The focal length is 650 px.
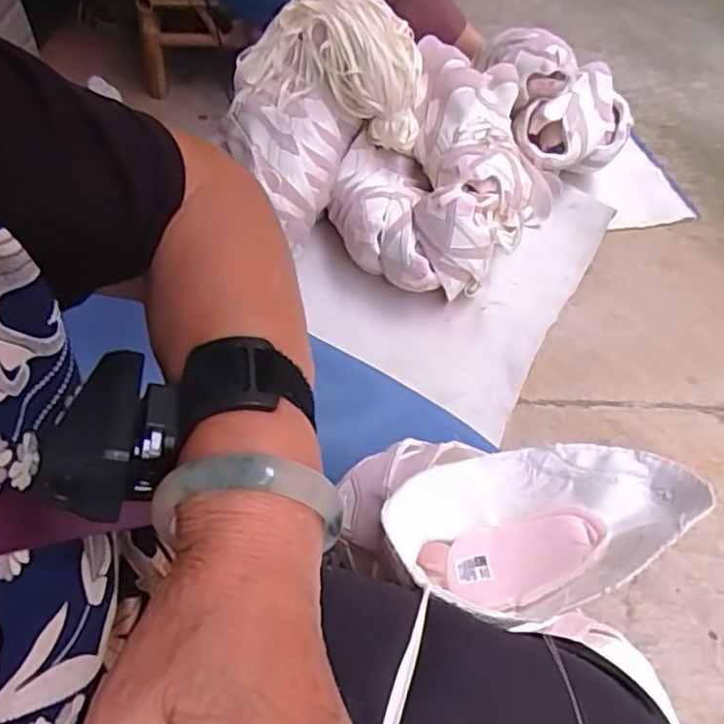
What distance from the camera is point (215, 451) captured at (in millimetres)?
215

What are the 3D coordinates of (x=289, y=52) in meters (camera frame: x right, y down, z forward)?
(-0.115, -0.490, 1.043)

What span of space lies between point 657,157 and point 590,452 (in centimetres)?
121.4

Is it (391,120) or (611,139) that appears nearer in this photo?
(391,120)

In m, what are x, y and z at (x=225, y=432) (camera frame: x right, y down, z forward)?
(-0.046, 0.024, 0.219)

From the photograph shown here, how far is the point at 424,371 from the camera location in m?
1.05

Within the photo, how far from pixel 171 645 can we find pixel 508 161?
3.432 ft

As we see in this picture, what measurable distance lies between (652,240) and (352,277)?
61.9cm

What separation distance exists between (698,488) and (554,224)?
867mm

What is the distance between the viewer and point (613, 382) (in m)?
1.05

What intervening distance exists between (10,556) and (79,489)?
0.109 ft

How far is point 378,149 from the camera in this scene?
1.17 meters

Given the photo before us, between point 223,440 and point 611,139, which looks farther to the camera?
point 611,139

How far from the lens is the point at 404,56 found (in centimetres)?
105.5

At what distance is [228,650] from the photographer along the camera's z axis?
167 millimetres

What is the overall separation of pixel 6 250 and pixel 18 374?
0.05m

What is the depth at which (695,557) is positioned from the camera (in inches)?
33.50

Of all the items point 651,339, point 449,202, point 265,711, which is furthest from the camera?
point 651,339

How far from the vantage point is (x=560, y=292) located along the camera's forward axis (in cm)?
116.8

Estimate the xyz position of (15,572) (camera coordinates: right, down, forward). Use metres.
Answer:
(-0.120, 0.073, 0.224)

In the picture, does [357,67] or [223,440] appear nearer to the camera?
[223,440]

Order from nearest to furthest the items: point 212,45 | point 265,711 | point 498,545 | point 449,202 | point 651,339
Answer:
point 265,711, point 498,545, point 449,202, point 651,339, point 212,45

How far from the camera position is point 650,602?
819 mm
